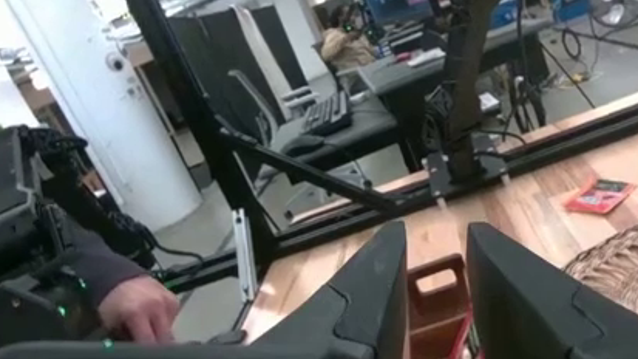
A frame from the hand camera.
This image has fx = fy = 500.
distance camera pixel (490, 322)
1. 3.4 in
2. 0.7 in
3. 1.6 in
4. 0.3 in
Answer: 1
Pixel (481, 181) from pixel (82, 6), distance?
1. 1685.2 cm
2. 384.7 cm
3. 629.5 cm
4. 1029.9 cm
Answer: 2
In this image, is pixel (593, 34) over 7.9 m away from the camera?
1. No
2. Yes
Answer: 1
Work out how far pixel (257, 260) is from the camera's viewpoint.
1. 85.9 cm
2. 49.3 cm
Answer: 1
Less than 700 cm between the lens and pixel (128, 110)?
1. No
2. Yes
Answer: 2
